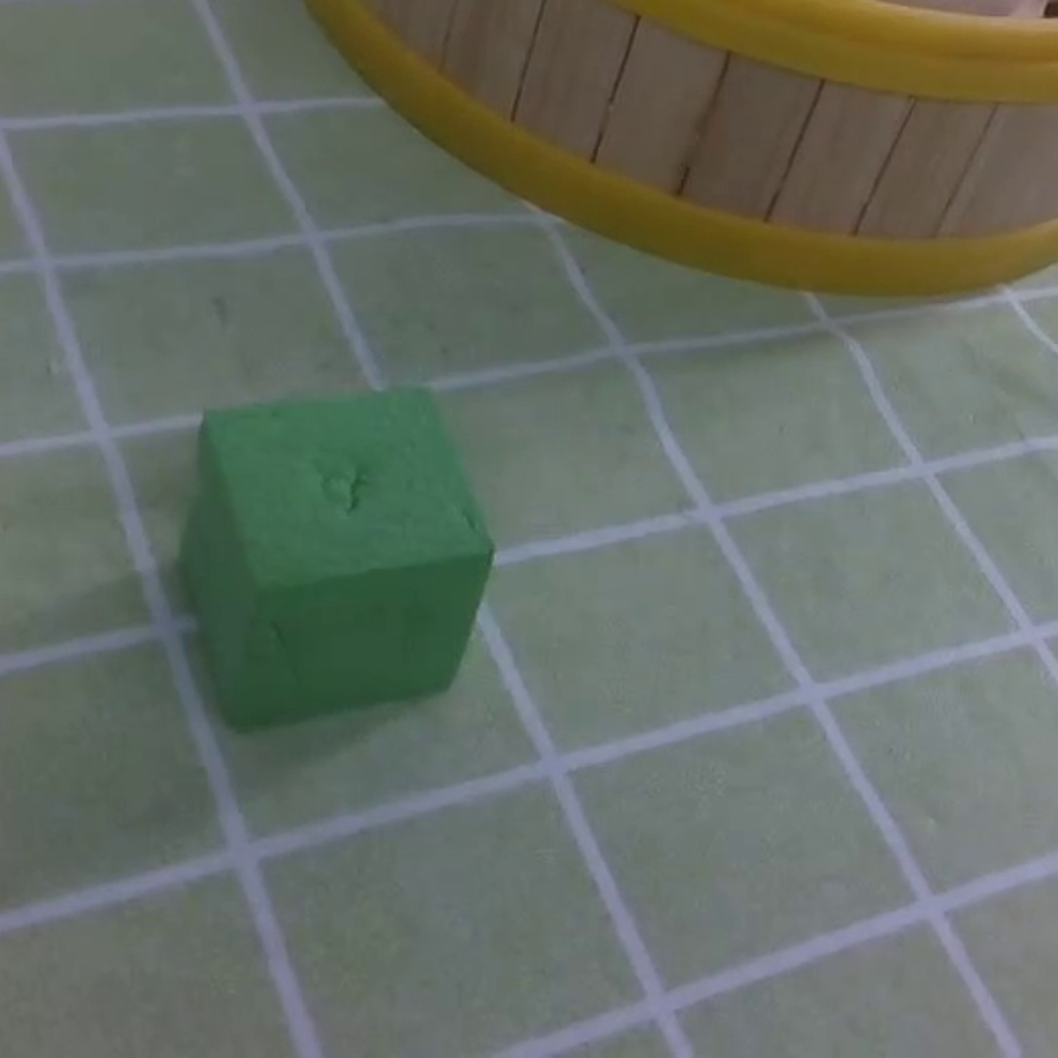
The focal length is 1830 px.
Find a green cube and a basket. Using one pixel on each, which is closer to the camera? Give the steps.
Green cube: pixel (334, 580), depth ≈ 25.3 cm
Basket: pixel (788, 100), depth ≈ 34.7 cm
Depths: 25.3 < 34.7
Answer: green cube
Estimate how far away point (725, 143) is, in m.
0.355
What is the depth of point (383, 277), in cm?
34.6
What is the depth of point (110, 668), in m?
0.271
